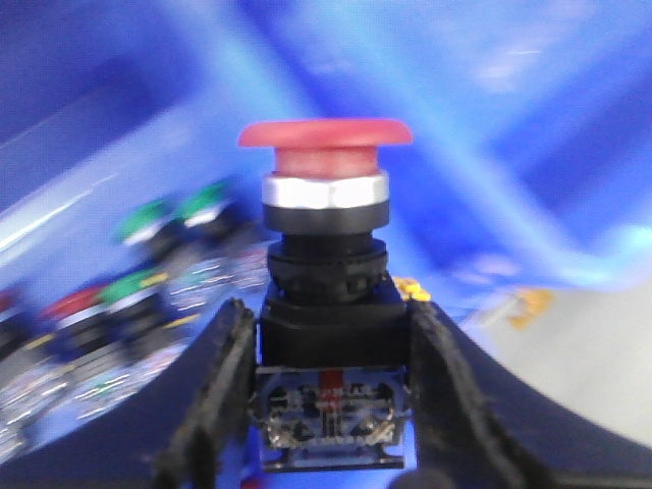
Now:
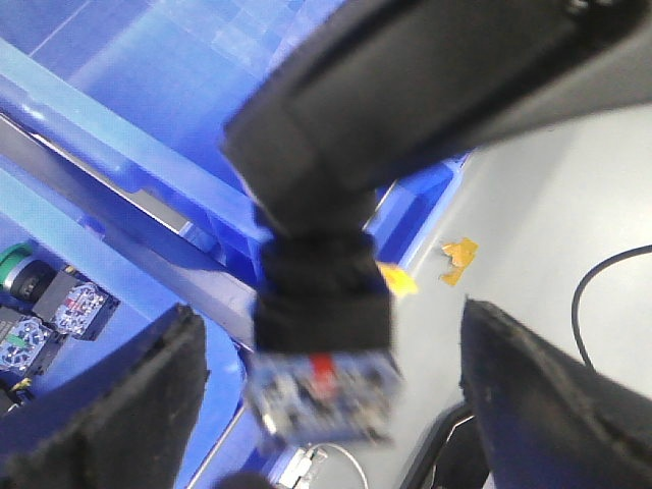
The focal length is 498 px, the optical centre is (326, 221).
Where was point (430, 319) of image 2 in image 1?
hidden
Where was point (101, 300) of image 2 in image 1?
hidden
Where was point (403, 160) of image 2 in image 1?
moved
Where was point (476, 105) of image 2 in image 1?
moved
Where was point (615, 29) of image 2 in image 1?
moved
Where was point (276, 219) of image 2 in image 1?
moved
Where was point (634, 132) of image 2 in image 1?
out of view
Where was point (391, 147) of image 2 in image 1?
moved
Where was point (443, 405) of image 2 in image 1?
hidden
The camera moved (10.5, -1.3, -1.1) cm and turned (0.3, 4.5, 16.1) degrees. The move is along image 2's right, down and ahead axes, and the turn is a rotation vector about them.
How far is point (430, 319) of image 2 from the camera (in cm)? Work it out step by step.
Match in image 1: hidden, so can't triangulate
Depth by eye ≈ 114.3 cm
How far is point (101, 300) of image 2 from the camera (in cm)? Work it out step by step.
Match in image 1: hidden, so can't triangulate
Depth by eye ≈ 33.9 cm
